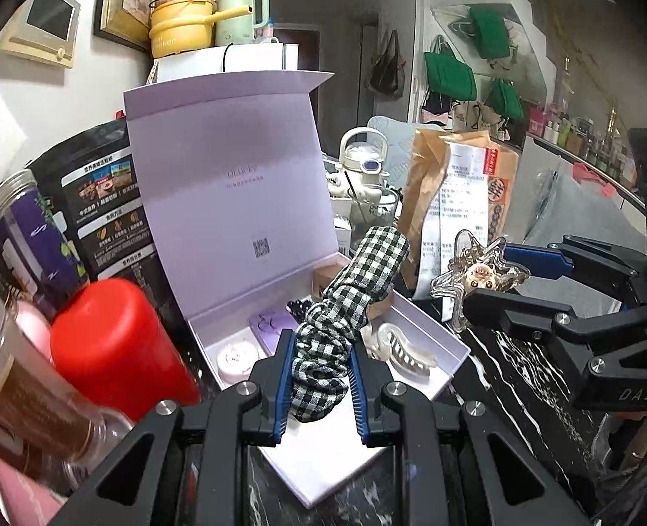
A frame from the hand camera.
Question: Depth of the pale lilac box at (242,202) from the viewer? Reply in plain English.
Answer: Seen from the camera, the pale lilac box at (242,202) lies at a depth of 272 millimetres.

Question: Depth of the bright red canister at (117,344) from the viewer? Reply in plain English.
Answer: Seen from the camera, the bright red canister at (117,344) lies at a depth of 127 millimetres.

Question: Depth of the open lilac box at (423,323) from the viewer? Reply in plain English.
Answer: Seen from the camera, the open lilac box at (423,323) lies at a depth of 289 millimetres.

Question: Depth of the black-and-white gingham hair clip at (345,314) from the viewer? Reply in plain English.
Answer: Seen from the camera, the black-and-white gingham hair clip at (345,314) lies at a depth of 107 millimetres.

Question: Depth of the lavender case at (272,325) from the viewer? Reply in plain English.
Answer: Seen from the camera, the lavender case at (272,325) lies at a depth of 309 millimetres.

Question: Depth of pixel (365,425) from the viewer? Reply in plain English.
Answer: Seen from the camera, pixel (365,425) lies at a depth of 68 millimetres.

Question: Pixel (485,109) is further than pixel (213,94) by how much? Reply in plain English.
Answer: Along the optical axis, pixel (485,109) is offset behind pixel (213,94) by 1537 millimetres.

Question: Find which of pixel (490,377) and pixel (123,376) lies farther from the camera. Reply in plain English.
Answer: Of pixel (490,377) and pixel (123,376), the one sitting further away is pixel (490,377).

